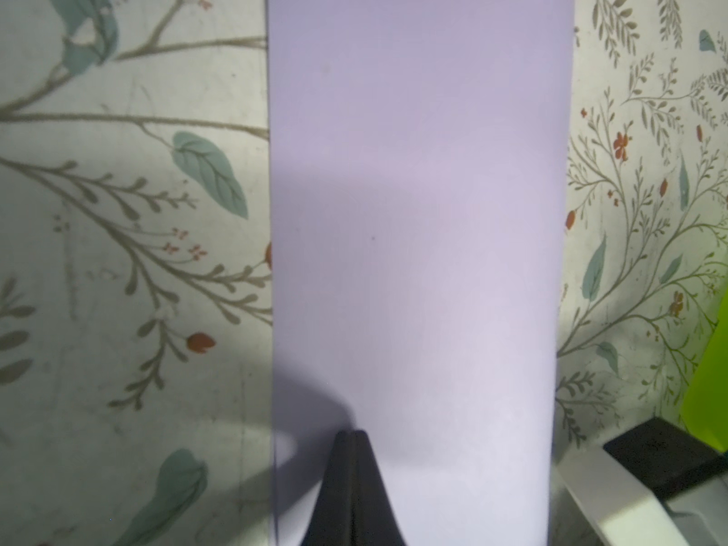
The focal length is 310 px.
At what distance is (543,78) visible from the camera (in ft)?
0.41

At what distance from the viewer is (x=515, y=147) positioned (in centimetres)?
11.7

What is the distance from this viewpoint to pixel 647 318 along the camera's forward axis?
0.18 metres

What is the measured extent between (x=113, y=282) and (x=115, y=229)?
1.2 cm

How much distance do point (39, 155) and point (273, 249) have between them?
2.06 inches

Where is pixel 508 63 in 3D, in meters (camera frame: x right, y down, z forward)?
(0.051, -0.070, 0.112)

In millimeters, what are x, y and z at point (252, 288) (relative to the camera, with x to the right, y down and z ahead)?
(-31, 4, 82)

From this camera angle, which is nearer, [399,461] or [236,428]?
[236,428]

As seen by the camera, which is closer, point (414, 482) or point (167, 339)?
point (167, 339)

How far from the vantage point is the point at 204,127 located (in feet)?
0.24

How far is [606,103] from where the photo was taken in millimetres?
150

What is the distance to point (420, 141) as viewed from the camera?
97 millimetres

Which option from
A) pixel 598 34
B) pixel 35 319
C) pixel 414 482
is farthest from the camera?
pixel 598 34

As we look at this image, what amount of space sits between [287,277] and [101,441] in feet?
0.19

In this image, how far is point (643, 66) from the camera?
0.16m

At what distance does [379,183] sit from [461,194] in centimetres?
3.0

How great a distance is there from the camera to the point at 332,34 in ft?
0.28

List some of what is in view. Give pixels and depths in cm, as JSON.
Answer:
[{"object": "paper", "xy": [417, 227], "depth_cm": 9.9}]
